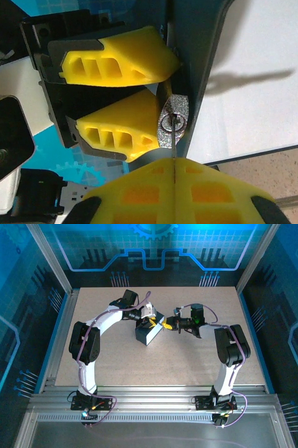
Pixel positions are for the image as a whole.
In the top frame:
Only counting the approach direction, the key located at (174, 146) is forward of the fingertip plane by 1.5cm.
